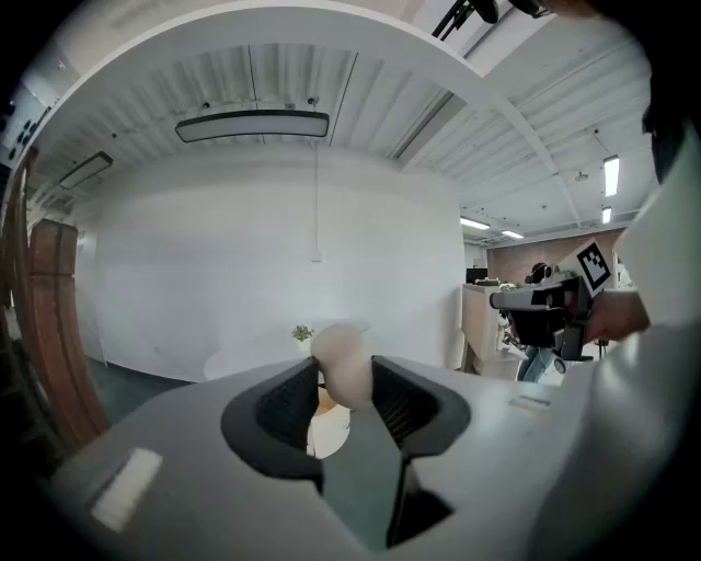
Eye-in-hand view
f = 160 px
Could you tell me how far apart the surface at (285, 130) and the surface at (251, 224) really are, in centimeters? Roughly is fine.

83 cm

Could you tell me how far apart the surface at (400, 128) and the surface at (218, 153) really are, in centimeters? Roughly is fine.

191 cm

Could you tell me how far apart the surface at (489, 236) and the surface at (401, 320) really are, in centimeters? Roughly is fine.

614 cm

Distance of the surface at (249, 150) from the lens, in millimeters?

1315 mm

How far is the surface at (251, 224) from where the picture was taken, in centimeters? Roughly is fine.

133 cm

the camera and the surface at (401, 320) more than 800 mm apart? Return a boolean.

true

